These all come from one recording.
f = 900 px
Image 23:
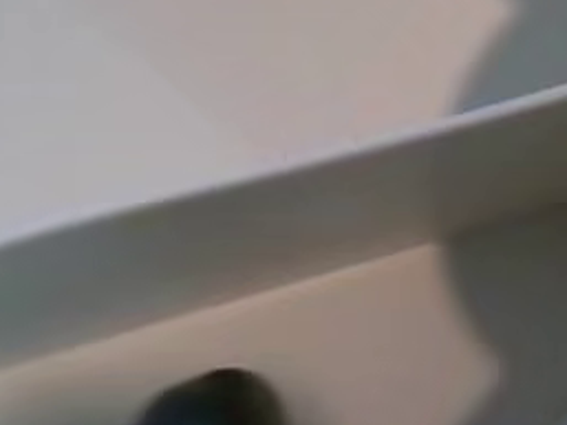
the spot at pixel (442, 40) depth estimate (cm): 12.9
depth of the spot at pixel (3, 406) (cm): 11.8
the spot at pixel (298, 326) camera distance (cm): 11.5
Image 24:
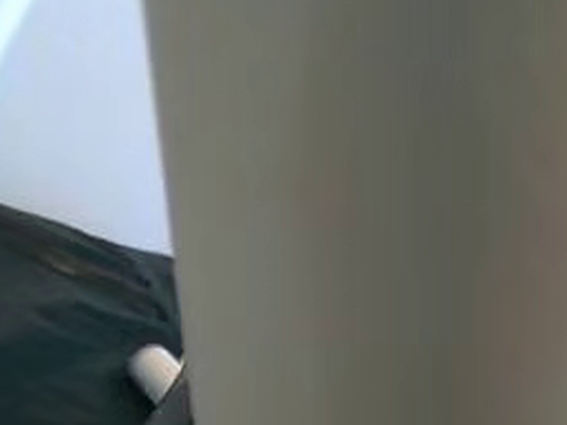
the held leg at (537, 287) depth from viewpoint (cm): 4.9
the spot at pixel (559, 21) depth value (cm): 4.6
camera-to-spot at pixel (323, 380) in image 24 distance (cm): 5.5
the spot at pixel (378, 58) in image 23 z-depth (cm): 13.2
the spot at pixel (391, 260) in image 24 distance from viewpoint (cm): 5.1
